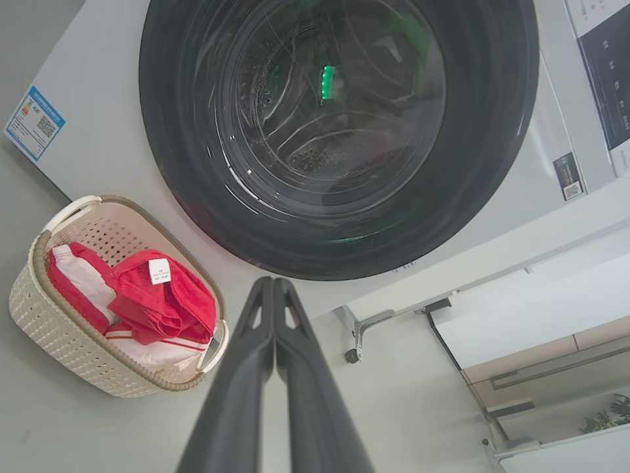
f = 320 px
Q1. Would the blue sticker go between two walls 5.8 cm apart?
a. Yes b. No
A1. b. No

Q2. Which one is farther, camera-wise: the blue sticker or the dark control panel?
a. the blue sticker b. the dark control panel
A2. a. the blue sticker

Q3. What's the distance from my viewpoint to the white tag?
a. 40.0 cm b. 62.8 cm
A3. a. 40.0 cm

